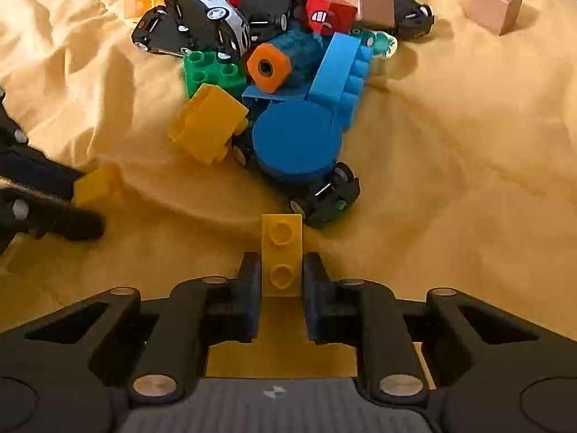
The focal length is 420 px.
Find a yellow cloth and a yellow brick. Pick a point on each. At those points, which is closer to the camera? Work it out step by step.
Yellow cloth: pixel (518, 165), depth ≈ 18.4 cm
Yellow brick: pixel (280, 229), depth ≈ 13.7 cm
Compare the depths: 13.7 < 18.4
Answer: yellow brick
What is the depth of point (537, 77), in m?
0.221
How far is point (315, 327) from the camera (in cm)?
10.0
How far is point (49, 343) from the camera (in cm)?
6.2
